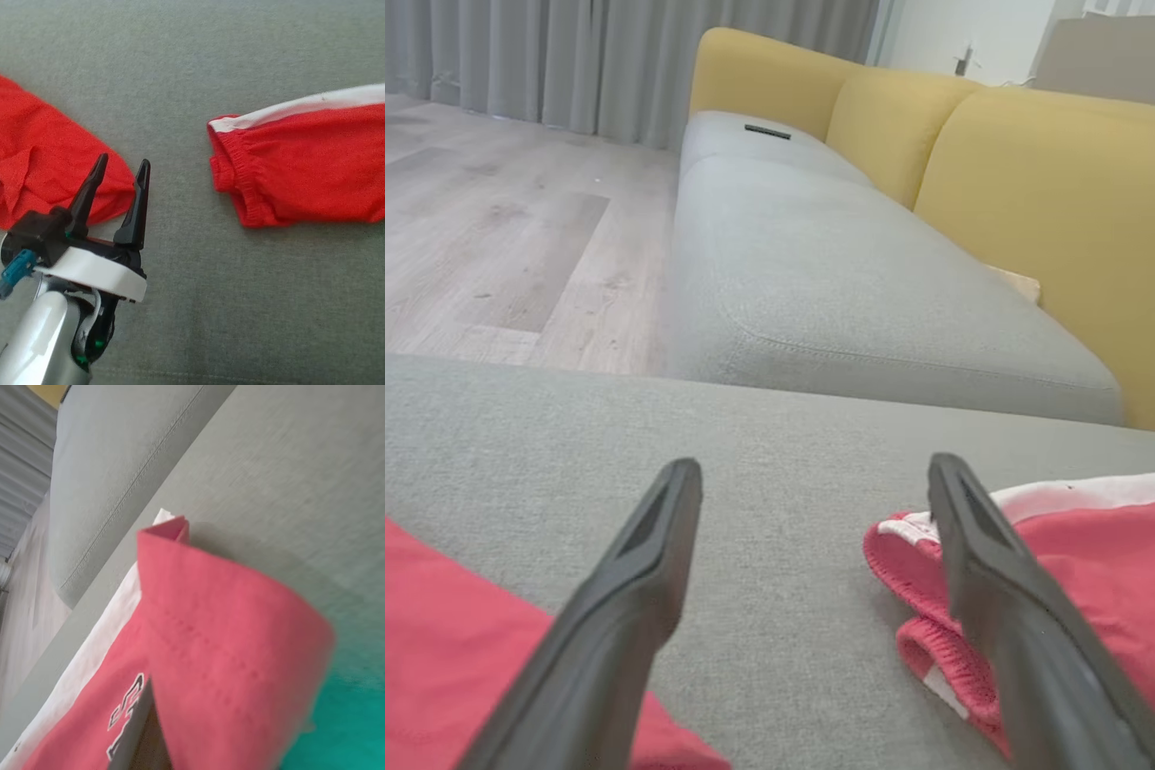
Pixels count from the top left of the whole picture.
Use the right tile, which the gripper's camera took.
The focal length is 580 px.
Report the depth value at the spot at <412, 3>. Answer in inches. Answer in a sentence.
The range from the camera to the spot at <412, 3> is 120.2 in.

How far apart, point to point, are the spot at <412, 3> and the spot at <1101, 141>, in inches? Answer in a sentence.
The spot at <1101, 141> lies at a distance from the spot at <412, 3> of about 138.1 in.

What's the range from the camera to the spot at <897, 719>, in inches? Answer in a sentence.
Relative to the camera, the spot at <897, 719> sits at a depth of 7.8 in.

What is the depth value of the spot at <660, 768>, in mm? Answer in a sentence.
The spot at <660, 768> is at a depth of 154 mm.

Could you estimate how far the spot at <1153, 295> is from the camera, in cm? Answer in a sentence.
The camera is separated from the spot at <1153, 295> by 76.0 cm.

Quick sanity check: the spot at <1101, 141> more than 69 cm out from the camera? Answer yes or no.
yes

